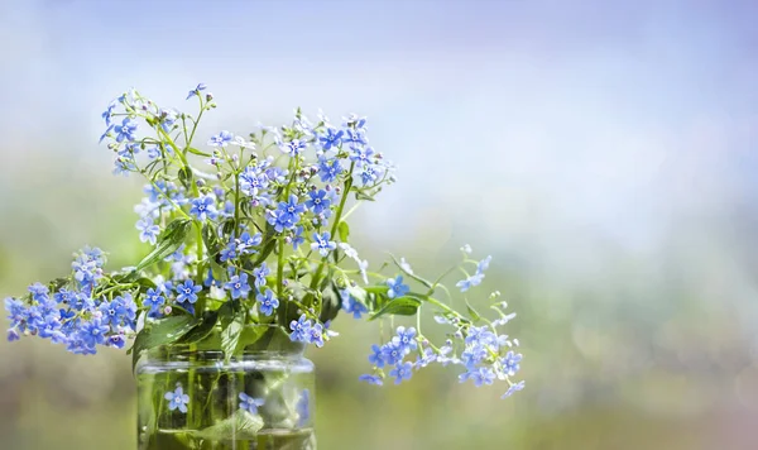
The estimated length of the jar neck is 50mm.
